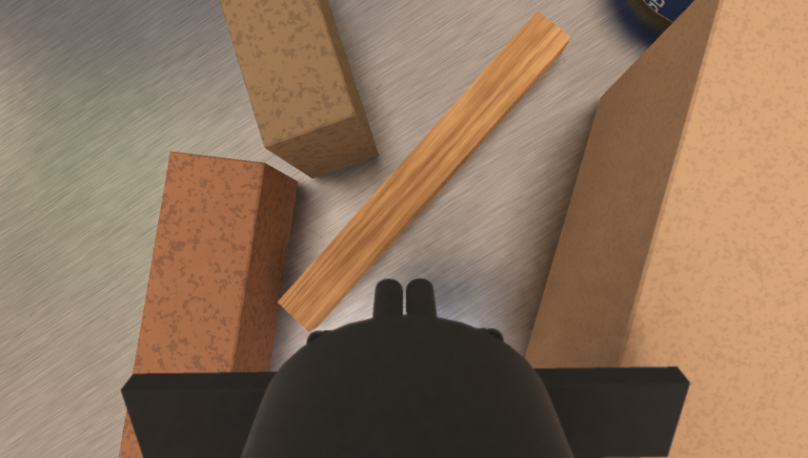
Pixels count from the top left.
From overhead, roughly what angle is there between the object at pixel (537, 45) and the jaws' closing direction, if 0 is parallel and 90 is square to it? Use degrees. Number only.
47
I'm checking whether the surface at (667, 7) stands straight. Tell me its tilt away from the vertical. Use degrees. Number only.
0
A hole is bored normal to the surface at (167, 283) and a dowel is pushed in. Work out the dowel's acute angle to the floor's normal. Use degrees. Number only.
0
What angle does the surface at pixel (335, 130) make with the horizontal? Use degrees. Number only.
90
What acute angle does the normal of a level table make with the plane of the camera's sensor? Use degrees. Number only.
84
